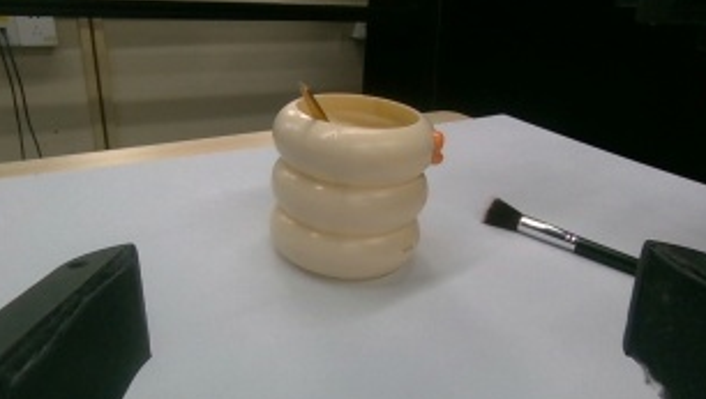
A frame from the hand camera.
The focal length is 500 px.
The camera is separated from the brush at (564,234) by 38.9 centimeters.
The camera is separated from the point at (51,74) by 133.9 centimeters.
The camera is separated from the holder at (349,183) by 28.5 centimeters.
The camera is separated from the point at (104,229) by 34.3 centimeters.
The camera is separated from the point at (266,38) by 171.6 centimeters.
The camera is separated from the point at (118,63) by 145.4 centimeters.
